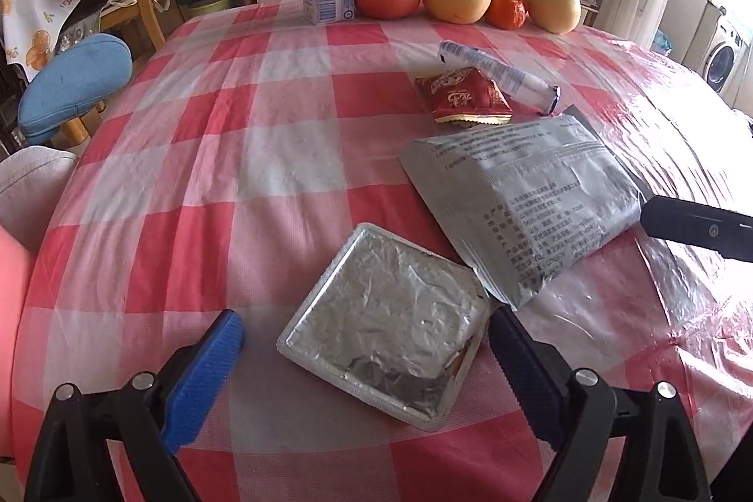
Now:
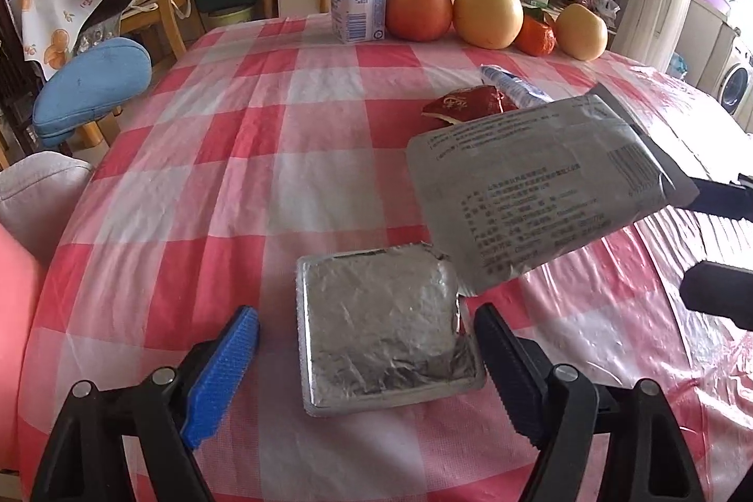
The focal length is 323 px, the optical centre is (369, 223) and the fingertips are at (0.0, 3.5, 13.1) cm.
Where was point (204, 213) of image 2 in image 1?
[179, 186]
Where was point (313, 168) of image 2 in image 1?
[281, 139]
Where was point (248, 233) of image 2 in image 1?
[219, 200]
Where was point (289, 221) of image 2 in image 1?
[257, 187]
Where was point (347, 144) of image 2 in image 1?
[314, 115]
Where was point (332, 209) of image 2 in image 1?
[297, 174]
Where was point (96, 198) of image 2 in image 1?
[80, 183]
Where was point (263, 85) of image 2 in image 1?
[236, 67]
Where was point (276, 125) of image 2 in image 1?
[247, 102]
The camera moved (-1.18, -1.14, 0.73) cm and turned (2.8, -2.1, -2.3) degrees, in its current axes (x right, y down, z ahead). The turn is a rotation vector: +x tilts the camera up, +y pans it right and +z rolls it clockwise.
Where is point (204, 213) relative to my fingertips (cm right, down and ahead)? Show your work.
Same point in image 1: (179, 186)
Lens distortion: too large to triangulate
Depth by eye: about 15.2 cm
Right of the camera: about -8.6 cm
Down from the camera: about -0.5 cm
Offset = (right, down, depth) - fingertips = (-8.6, -0.5, 15.2) - (0.0, 3.5, 13.1) = (-8.6, -4.0, 2.1) cm
If I closed now, would that point be between the fingertips? no
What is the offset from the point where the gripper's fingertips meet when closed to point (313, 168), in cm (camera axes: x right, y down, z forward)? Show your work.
Same point in image 1: (281, 139)
Lens distortion: too large to triangulate
Depth by eye: about 17.2 cm
Right of the camera = (x - centre x) * depth / focal length = (313 - 369) * 17.2 / 323 = -3.0 cm
Down from the camera = (y - centre y) * depth / focal length = (168 - 223) * 17.2 / 323 = -2.9 cm
Offset = (right, down, depth) - fingertips = (-3.0, -2.9, 17.2) - (0.0, 3.5, 13.1) = (-3.0, -6.4, 4.1) cm
If I closed now, would that point be between the fingertips? no
